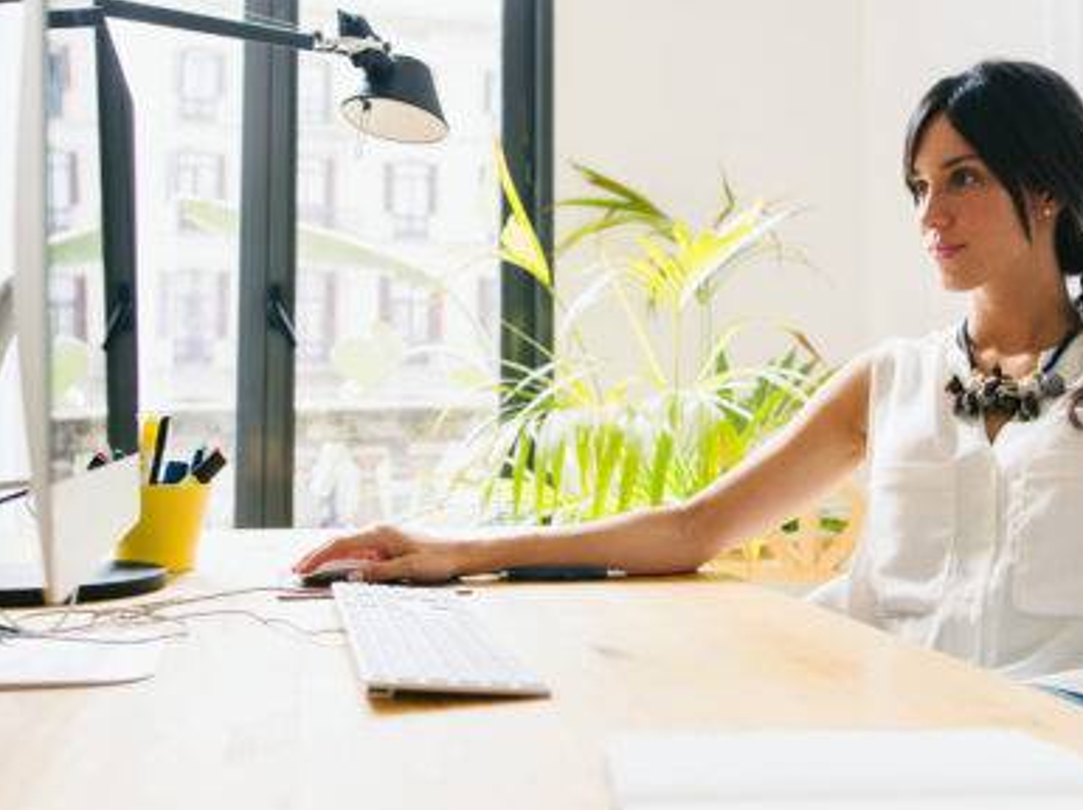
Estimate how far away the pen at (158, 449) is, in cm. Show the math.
Opposite edges: (165, 414), (153, 483)
Physical size across the line of sight ≈ 8.7 cm
Size in pixels = √((165 - 153)² + (483 - 414)²) = 70 px
Focal length ≈ 1220 px
Distance = focal length · physical size / size in pixels = 1220 · 8.7 / 70 = 151.6 cm
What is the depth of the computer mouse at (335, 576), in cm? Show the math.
Opposite edges: (300, 581), (361, 567)
Physical size across the line of sight ≈ 6.7 cm
Size in pixels = √((361 - 300)² + (581 - 567)²) = 63 px
Distance = focal length · physical size / size in pixels = 1220 · 6.7 / 63 = 129.7 cm
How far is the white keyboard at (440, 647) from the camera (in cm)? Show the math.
Opposite edges: (331, 588), (550, 692)
Physical size across the line of sight ≈ 18.7 cm
Size in pixels = √((550 - 331)² + (692 - 588)²) = 242 px
Distance = focal length · physical size / size in pixels = 1220 · 18.7 / 242 = 94.3 cm
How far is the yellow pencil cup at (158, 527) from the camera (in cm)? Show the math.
Opposite edges: (195, 480), (169, 574)
Physical size across the line of sight ≈ 11.6 cm
Size in pixels = √((195 - 169)² + (574 - 480)²) = 98 px
Distance = focal length · physical size / size in pixels = 1220 · 11.6 / 98 = 144.4 cm
